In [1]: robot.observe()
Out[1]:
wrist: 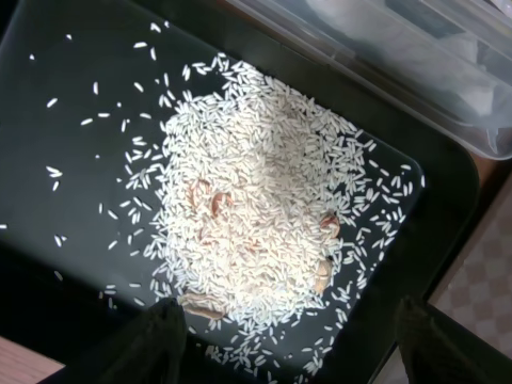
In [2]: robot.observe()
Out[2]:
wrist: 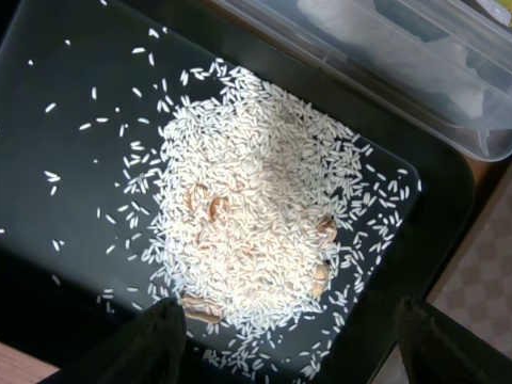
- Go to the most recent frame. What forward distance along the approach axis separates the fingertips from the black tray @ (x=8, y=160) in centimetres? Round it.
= 11
